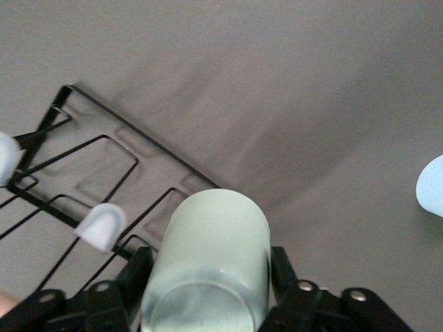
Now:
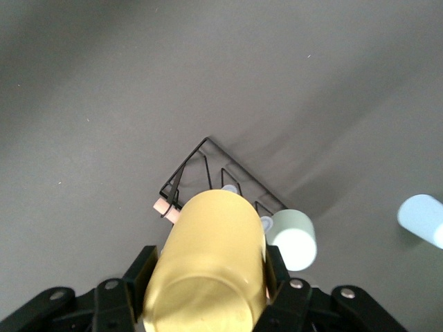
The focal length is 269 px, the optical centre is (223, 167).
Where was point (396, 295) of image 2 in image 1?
[428, 317]
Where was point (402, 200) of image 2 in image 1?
[420, 164]
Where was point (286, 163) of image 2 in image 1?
[216, 118]
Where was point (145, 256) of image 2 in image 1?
on the gripper
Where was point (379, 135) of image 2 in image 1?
[368, 54]
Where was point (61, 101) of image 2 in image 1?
out of view
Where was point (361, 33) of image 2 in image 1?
out of view
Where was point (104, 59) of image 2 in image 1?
out of view
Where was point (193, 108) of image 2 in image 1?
[35, 35]
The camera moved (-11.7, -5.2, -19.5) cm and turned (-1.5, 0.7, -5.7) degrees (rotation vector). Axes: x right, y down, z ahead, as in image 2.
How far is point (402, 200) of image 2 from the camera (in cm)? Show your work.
Same point in image 1: (420, 164)
Lens distortion: small
Corrected for the turn = (420, 164) rotated by (1.5, -0.7, 5.7) degrees = (415, 176)
Shift in y = 176 - 200 = -24 px
Pixels from centre = 176 - 167 = 9 px
Depth = (focal length * move down - pixels from centre * move ahead) / shift = (269 * (-5.2) - 9 * (-19.5)) / (-24) = (-1398.8 - (-175.5)) / (-24) = -1223.3 / (-24) = 51.0 cm
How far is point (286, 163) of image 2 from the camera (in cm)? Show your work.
Same point in image 1: (216, 118)
Lens distortion: small
Corrected for the turn = (216, 118) rotated by (1.5, -0.7, 5.7) degrees = (218, 110)
Shift in x = 218 - 286 = -68 px
Pixels from centre = 218 - 223 = -5 px
Depth = (focal length * move right - pixels from centre * move ahead) / shift = (269 * (-11.7) - (-5) * (-19.5)) / (-68) = (-3147.3 - 97.5) / (-68) = -3244.8 / (-68) = 47.7 cm
